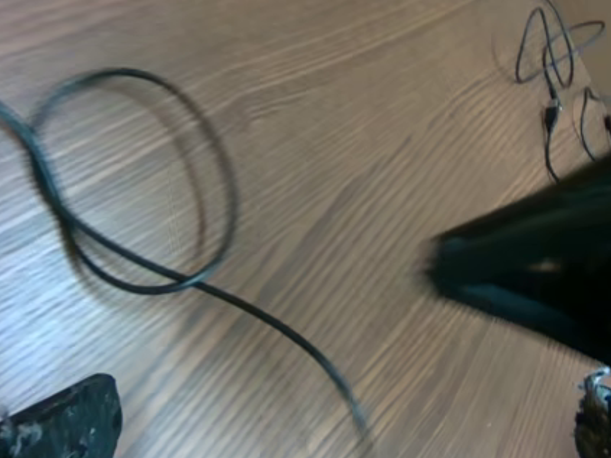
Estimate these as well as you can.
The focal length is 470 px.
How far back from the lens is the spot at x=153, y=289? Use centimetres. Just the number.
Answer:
29.2
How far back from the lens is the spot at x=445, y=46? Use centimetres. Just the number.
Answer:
52.9
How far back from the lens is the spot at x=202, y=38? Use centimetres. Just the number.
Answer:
35.4
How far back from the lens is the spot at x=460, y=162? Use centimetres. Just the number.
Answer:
49.1
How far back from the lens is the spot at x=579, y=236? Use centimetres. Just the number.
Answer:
11.8
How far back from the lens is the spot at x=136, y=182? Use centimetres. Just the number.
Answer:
30.2
